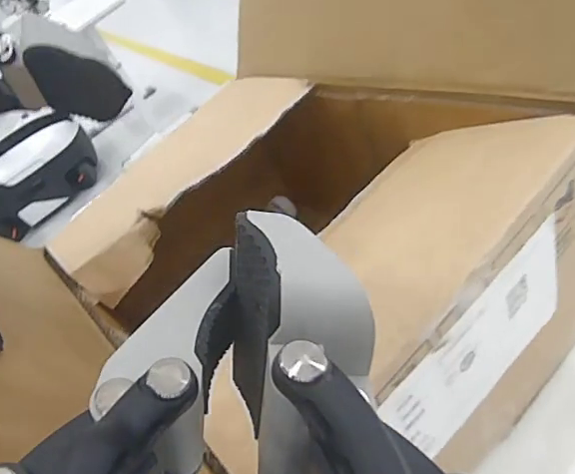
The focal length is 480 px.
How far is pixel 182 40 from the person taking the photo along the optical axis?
10.753 ft

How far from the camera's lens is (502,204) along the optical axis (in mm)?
210

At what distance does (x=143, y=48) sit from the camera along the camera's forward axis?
3.54 meters

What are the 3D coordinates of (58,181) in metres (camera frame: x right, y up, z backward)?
(-1.064, 0.255, -2.119)

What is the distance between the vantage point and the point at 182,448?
0.270 ft

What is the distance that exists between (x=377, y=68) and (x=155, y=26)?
157.40 inches

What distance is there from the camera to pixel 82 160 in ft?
7.08

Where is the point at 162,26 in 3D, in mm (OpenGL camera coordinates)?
(-1009, 1658, -3729)

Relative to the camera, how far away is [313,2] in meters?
0.39

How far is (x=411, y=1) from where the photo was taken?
314mm

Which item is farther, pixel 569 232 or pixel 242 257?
pixel 569 232

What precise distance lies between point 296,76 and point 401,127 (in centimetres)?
11.0

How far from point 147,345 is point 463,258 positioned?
14.4 centimetres

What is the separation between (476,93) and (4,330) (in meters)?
0.28

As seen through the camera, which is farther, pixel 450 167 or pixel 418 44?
pixel 418 44

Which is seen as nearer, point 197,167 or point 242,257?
point 242,257

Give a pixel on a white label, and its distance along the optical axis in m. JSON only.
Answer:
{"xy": [500, 311], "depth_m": 0.216}

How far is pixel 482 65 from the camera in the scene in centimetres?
28.1
